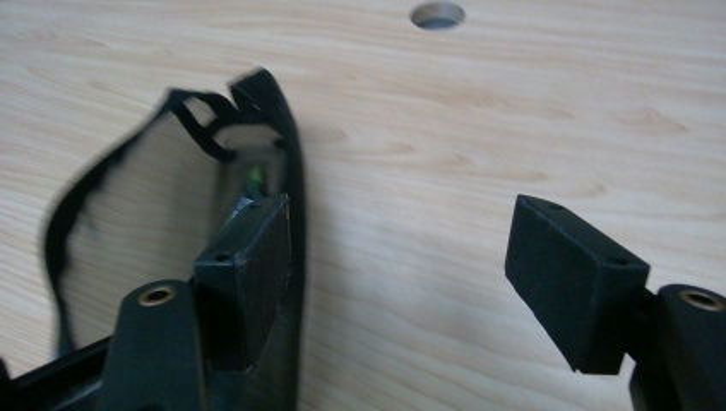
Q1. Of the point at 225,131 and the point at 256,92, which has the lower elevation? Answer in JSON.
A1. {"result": "point at 225,131"}

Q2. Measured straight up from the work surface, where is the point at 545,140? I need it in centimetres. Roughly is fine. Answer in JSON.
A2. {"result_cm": 0}

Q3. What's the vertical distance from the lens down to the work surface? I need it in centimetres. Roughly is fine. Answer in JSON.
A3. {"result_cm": 19}

